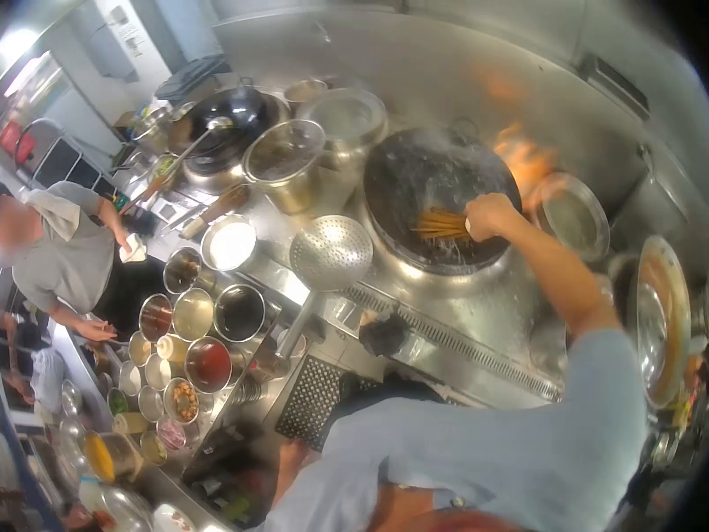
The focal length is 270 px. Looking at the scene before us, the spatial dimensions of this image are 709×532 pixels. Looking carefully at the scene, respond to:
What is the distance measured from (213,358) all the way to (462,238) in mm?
712

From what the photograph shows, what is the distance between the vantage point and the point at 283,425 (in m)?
1.231

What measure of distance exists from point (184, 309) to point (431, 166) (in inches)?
33.28

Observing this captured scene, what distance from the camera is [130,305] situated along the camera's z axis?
0.825 metres

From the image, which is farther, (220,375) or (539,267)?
(220,375)

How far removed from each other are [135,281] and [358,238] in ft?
2.850

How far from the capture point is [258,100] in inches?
34.54

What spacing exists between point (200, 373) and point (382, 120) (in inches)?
40.75

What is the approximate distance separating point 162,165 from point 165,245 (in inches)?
39.96

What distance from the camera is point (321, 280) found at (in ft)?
2.564

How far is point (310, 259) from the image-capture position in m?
0.801

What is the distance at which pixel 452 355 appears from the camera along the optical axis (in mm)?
686

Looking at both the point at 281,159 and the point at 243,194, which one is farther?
the point at 243,194

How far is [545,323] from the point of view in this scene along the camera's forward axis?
0.682m

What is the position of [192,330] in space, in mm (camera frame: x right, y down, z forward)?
(-483, 197, 700)

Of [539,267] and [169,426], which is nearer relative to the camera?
[539,267]

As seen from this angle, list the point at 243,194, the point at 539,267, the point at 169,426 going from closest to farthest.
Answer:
the point at 539,267, the point at 169,426, the point at 243,194

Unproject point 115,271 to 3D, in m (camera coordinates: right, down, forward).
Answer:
(-0.918, 0.020, 0.751)

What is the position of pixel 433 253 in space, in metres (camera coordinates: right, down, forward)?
(0.191, -0.029, 0.636)

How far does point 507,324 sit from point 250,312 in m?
0.768

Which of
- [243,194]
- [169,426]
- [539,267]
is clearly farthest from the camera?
[243,194]

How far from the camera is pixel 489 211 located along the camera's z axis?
403 millimetres

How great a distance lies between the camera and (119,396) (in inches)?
22.41
